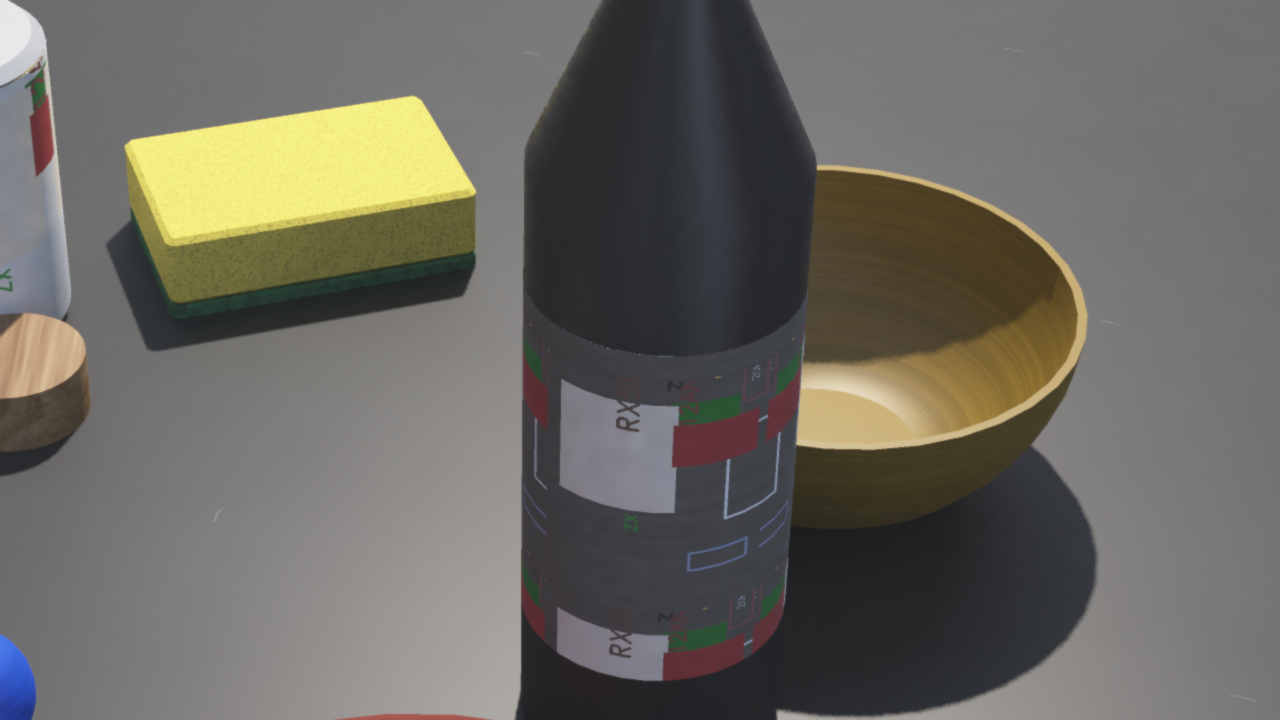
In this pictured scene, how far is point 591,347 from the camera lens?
74.0cm

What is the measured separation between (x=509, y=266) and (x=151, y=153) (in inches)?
5.30

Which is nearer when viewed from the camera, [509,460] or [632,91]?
[632,91]

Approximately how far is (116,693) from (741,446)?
0.215 metres

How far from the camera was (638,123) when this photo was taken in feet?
2.331

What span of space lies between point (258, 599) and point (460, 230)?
19.3 centimetres

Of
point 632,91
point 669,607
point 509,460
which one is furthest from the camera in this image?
point 509,460

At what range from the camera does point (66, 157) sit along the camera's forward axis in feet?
3.585

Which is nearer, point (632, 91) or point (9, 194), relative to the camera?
point (632, 91)

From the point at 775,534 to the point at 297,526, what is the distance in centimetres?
19.0

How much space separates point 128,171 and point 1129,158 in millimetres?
382

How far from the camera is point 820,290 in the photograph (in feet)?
3.249

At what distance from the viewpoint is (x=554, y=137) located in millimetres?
728

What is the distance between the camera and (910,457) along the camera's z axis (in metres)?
0.856

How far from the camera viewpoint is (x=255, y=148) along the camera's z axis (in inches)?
40.86

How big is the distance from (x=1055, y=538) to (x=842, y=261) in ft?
0.429

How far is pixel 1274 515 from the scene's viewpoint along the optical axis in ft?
3.062

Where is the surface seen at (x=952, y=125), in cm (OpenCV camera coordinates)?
(12.3, -9.2, 113.2)

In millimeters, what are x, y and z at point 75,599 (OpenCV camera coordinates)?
(-173, 73, 882)

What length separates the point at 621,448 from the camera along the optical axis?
2.475 feet

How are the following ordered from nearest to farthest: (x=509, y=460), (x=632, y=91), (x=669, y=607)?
(x=632, y=91), (x=669, y=607), (x=509, y=460)

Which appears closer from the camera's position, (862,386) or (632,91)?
(632,91)

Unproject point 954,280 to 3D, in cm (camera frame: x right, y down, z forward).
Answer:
(10.7, -2.7, 97.6)
